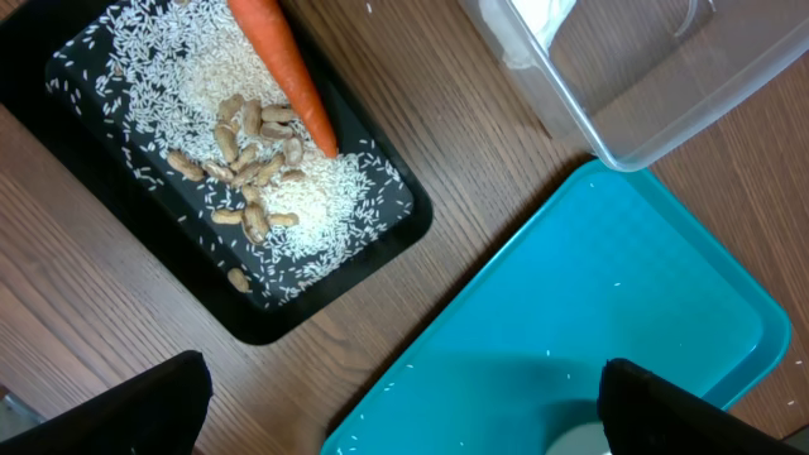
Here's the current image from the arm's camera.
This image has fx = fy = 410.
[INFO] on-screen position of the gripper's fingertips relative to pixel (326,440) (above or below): above
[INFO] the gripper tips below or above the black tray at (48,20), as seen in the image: below
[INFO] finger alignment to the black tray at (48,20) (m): left: 0.24; up: 0.08
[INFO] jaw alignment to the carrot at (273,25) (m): left: 0.09; up: 0.07
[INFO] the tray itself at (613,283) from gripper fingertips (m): 0.35
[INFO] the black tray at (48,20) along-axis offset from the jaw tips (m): 0.24
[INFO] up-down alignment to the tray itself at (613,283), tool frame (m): down: 0.14
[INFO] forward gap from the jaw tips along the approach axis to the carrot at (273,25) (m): 0.23
